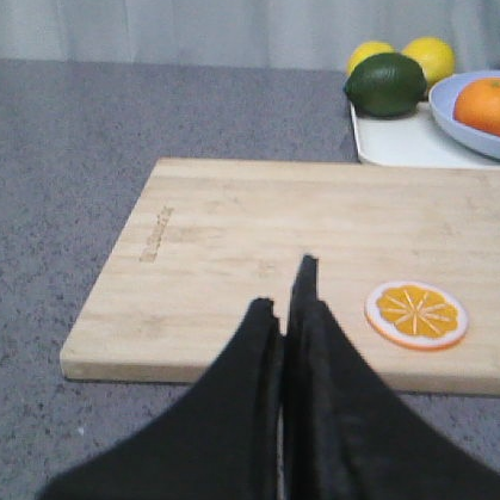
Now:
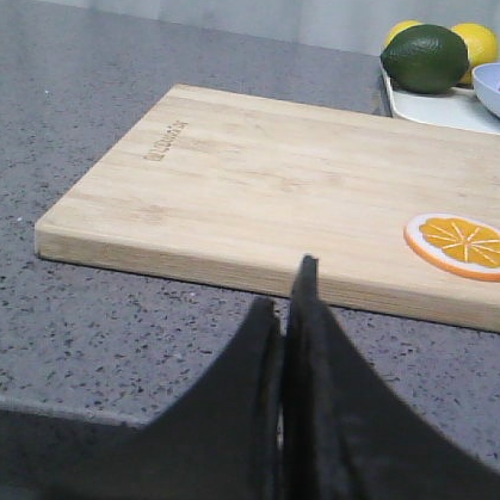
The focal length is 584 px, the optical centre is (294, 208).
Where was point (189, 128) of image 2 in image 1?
[175, 214]
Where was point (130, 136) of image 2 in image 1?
[125, 235]
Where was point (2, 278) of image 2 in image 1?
[41, 406]
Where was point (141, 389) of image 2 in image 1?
hidden
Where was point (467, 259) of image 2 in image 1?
[415, 332]
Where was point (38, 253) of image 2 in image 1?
[65, 376]
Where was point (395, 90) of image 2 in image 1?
[362, 118]
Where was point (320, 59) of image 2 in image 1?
[291, 86]
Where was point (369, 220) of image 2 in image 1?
[335, 298]
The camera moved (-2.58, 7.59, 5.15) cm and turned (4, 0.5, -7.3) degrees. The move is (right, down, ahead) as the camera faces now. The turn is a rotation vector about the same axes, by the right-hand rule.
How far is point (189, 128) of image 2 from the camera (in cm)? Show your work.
Same point in image 1: (175, 214)
Lens distortion: small
Corrected for the turn = (175, 214) rotated by (-4, -0.5, 7.3) degrees = (167, 239)
Parallax in y = 239 - 128 = 111 px
Pixels from centre = 239 - 208 = 31 px
Depth = (focal length * move down - pixels from centre * move ahead) / parallax = (584 * 7.59 - 31 * 5.15) / 111 = (4432.56 - 159.65) / 111 = 4272.91 / 111 = 38.5 cm
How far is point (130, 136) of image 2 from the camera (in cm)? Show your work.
Same point in image 1: (125, 235)
Lens distortion: small
Corrected for the turn = (125, 235) rotated by (-4, -0.5, 7.3) degrees = (114, 254)
Parallax in y = 254 - 136 = 118 px
Pixels from centre = 254 - 208 = 46 px
Depth = (focal length * move down - pixels from centre * move ahead) / parallax = (584 * 7.59 - 46 * 5.15) / 118 = (4432.56 - 236.9) / 118 = 4195.66 / 118 = 35.6 cm
